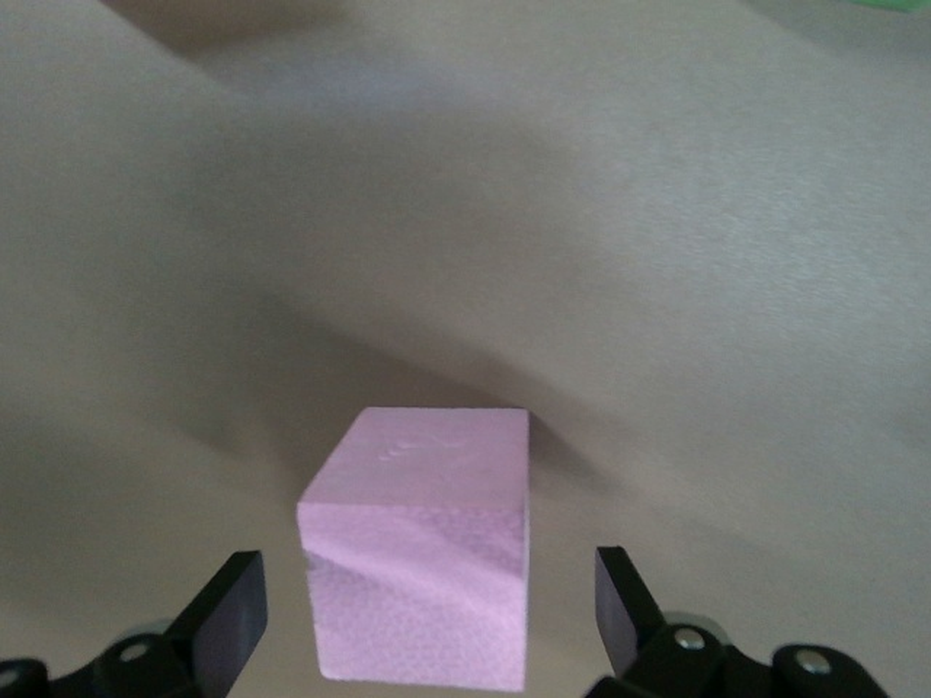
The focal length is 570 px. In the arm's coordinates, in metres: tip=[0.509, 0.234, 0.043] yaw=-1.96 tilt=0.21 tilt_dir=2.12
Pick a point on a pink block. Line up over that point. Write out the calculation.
Pink block: pixel (412, 516)
Where the gripper would land: (431, 556)
Error right in the picture: about -0.001 m
Error up in the picture: about 0.026 m
Picture right, in the arm's axes = (cos(yaw), sin(yaw)) = (cos(-1.96), sin(-1.96)) = (-0.379, -0.925)
Picture up, in the arm's axes = (-sin(yaw), cos(yaw)) = (0.925, -0.379)
Move = error right * picture right + error up * picture up = -0.001 * (-0.379, -0.925) + 0.026 * (0.925, -0.379) = (0.024, -0.009) m
New position = tip + move = (0.509, 0.234) + (0.024, -0.009) = (0.533, 0.225) m
Distance to move = sqrt(0.024^2 + (-0.009)^2) = 0.026 m
Lined up already (within 0.02 m)? 0.026 >= 0.02, so no
